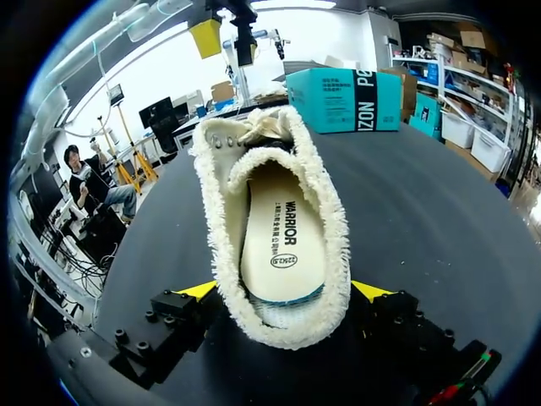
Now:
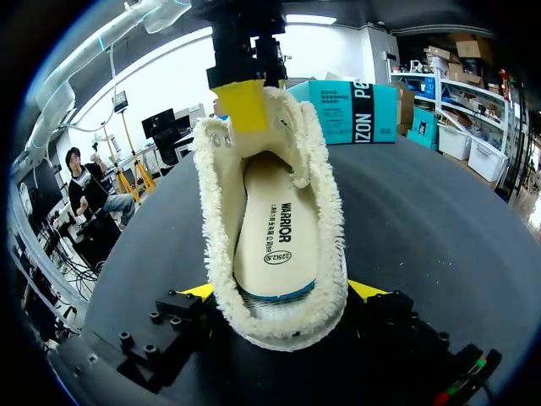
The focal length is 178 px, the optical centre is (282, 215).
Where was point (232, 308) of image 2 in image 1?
[244, 317]
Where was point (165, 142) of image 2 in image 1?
[163, 131]
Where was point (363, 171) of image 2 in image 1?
[366, 162]
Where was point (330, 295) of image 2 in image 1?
[335, 306]
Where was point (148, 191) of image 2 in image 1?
[148, 180]
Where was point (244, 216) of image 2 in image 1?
[248, 219]
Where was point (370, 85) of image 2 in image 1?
[373, 73]
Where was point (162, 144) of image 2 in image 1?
[161, 133]
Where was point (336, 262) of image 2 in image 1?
[341, 274]
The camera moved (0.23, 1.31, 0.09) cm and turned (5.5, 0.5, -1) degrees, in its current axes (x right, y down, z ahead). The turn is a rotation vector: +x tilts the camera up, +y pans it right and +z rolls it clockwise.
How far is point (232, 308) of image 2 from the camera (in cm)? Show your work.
Same point in image 1: (244, 317)
Lens distortion: too large to triangulate
Depth ≈ 6.3 cm
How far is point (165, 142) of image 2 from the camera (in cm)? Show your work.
Same point in image 1: (163, 131)
Lens distortion: too large to triangulate
Depth ≈ 185.5 cm
